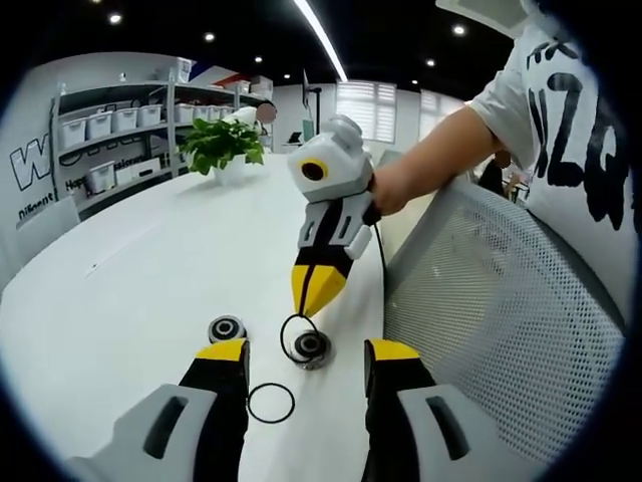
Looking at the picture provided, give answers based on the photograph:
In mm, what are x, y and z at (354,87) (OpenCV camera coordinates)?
(1006, -4065, 4374)

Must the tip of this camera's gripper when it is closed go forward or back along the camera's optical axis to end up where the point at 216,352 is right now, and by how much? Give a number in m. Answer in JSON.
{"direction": "back", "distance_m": 0.030}

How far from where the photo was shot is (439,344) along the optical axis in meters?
0.176

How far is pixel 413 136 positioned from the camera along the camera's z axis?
4596 millimetres

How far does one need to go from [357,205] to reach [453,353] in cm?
17.9

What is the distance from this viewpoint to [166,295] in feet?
0.842

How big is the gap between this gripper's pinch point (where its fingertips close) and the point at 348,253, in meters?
0.093

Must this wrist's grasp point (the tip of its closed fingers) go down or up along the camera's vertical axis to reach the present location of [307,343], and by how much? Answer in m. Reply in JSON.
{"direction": "down", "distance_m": 0.042}

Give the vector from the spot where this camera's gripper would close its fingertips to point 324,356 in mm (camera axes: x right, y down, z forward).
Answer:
(5, 51, 71)

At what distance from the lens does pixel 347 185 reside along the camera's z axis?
0.204m

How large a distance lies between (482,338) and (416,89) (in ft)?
20.004

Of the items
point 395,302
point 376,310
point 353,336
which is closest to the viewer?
point 353,336

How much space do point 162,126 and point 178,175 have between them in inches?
26.51

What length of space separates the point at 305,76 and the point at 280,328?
7.393 feet

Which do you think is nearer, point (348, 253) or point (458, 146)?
point (348, 253)

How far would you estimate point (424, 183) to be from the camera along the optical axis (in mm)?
260

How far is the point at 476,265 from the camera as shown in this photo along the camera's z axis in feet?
0.580

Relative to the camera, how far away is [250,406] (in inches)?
5.76

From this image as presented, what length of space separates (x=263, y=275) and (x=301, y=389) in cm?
18.8

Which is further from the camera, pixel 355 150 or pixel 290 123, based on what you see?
pixel 290 123

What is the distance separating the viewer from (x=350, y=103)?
460.6 cm

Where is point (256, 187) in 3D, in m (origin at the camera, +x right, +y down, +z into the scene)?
(-0.231, -0.220, 0.780)

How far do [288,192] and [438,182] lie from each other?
0.536 m

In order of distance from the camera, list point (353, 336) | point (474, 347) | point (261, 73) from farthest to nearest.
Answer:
point (261, 73) > point (353, 336) > point (474, 347)

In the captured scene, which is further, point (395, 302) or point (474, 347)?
point (395, 302)

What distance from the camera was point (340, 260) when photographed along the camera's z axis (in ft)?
0.609

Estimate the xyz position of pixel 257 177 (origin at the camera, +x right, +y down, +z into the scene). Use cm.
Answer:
(-27.6, -31.4, 94.0)
